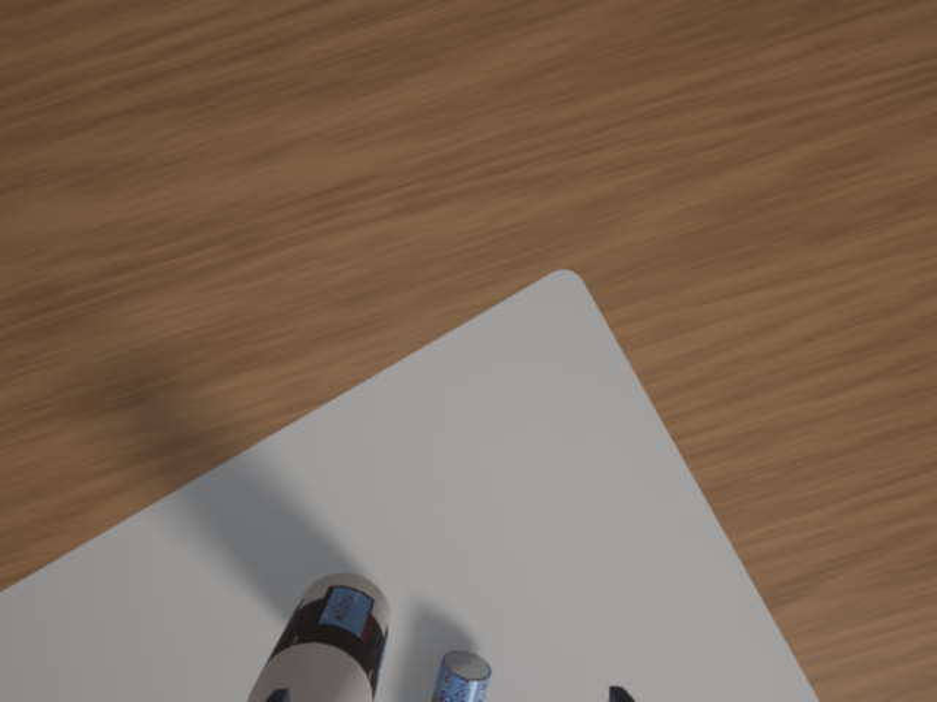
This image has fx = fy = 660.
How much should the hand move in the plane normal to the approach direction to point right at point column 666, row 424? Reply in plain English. Move 11.0 cm to the right and 1.0 cm up.
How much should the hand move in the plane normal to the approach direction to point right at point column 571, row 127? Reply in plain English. Move 6.0 cm to the right and 15.9 cm up.
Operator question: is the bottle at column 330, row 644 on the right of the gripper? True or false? False.
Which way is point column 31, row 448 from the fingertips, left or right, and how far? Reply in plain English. From here, 21.5 cm to the left.
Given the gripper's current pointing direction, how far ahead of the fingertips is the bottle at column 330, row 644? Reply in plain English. Close to 14.2 cm.
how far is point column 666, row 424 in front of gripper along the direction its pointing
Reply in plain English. 20.8 cm or so.
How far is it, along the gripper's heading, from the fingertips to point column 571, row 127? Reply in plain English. That'd be 21.1 cm.
